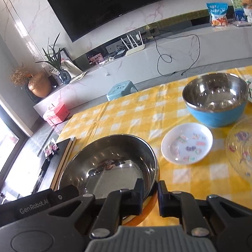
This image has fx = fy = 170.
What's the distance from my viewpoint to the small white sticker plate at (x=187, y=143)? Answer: About 30.9 cm
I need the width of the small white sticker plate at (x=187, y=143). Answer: About 9.7 cm
